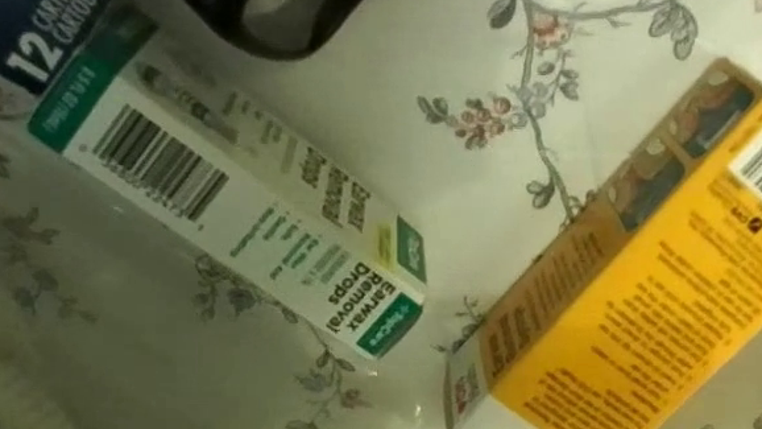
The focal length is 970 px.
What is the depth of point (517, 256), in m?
0.309
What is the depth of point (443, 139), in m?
0.288
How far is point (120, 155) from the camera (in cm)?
23.4
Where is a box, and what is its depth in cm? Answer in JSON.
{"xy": [731, 207], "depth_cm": 26.3}
